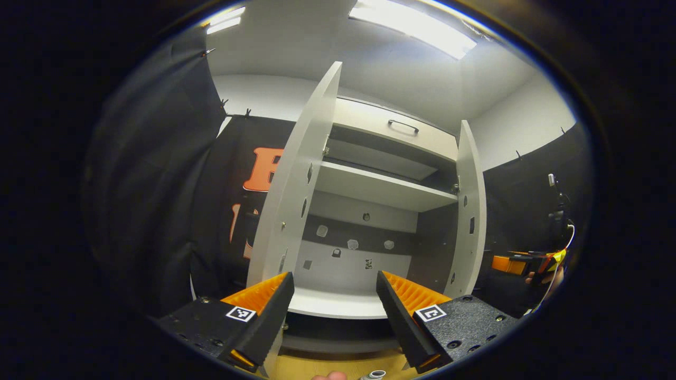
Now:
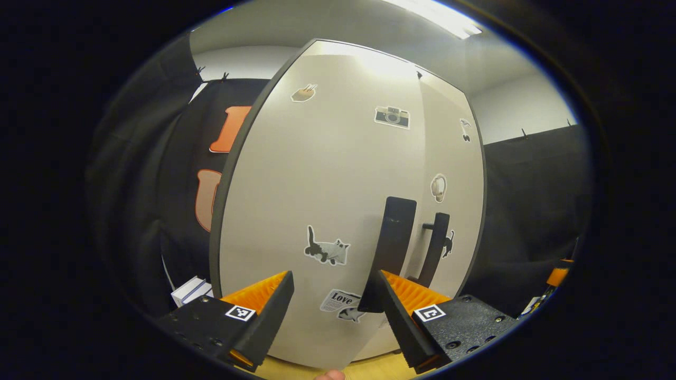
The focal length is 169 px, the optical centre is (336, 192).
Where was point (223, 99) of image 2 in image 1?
[249, 137]
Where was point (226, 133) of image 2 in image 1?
[257, 172]
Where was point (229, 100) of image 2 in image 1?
[255, 139]
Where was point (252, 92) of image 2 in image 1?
[276, 132]
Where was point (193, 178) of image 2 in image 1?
[227, 209]
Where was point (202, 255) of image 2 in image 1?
[233, 276]
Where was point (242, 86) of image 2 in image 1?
[265, 126]
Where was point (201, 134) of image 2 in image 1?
[232, 170]
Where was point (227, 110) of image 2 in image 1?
[255, 150]
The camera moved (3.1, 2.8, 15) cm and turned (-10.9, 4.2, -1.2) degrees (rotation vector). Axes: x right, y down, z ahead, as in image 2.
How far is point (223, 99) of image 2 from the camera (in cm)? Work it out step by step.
Match in image 1: (249, 137)
Lens distortion: too large to triangulate
Depth by eye ≈ 64.9 cm
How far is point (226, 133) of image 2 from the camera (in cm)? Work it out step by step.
Match in image 1: (257, 172)
Lens distortion: too large to triangulate
Depth by eye ≈ 65.0 cm
